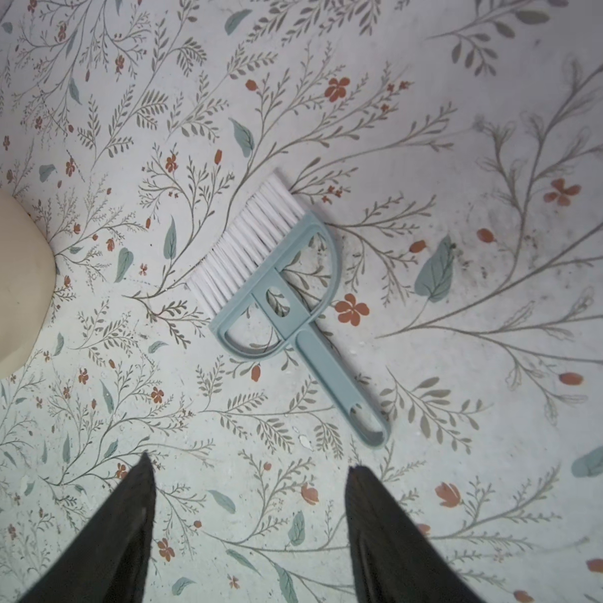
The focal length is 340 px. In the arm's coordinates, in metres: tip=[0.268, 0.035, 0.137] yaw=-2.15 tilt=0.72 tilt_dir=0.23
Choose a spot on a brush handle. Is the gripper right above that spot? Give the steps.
Brush handle: pixel (366, 419)
Going straight down, the gripper lands at: (357, 387)
Error right in the image ≈ 0.003 m
Error up in the image ≈ -0.019 m
Image right, in the arm's axes = (cos(yaw), sin(yaw)) = (cos(-2.15), sin(-2.15)) = (-0.547, -0.837)
Image up, in the arm's axes = (-sin(yaw), cos(yaw)) = (0.837, -0.547)
Move = error right × image right + error up × image up = 0.003 × (-0.547, -0.837) + (-0.019) × (0.837, -0.547) = (-0.018, 0.008) m
Target = tip + move = (0.268, 0.035) + (-0.018, 0.008) = (0.250, 0.043) m
Length of the move = √((-0.018)² + 0.008²) = 0.01970 m
Lined up (within 0.02 m)? 0.01970 < 0.02, so yes
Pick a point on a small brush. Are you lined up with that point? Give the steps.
Small brush: pixel (272, 229)
Going straight down, the gripper lands at: (357, 387)
Error right in the image ≈ -0.055 m
Error up in the image ≈ 0.092 m
Image right, in the arm's axes = (cos(yaw), sin(yaw)) = (cos(-2.15), sin(-2.15)) = (-0.547, -0.837)
Image up, in the arm's axes = (-sin(yaw), cos(yaw)) = (0.837, -0.547)
Move = error right × image right + error up × image up = -0.055 × (-0.547, -0.837) + 0.092 × (0.837, -0.547) = (0.107, -0.004) m
Target = tip + move = (0.268, 0.035) + (0.107, -0.004) = (0.375, 0.031) m
Length of the move = √(0.107² + (-0.004)²) = 0.107 m
Lined up (within 0.02 m)? 0.107 ≥ 0.02, so no
